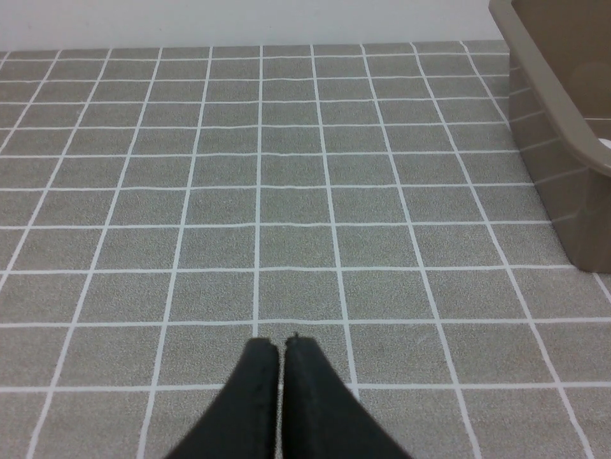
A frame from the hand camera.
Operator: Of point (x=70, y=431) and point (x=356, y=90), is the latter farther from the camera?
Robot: yes
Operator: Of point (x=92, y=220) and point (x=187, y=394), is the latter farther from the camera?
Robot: no
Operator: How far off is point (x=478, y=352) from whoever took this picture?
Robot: 11.5 inches
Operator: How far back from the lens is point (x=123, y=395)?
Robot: 10.2 inches
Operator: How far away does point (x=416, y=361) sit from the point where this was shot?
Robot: 11.2 inches
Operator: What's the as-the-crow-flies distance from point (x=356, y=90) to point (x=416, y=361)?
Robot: 10.8 inches
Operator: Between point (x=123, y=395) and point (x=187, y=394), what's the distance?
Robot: 1.2 inches
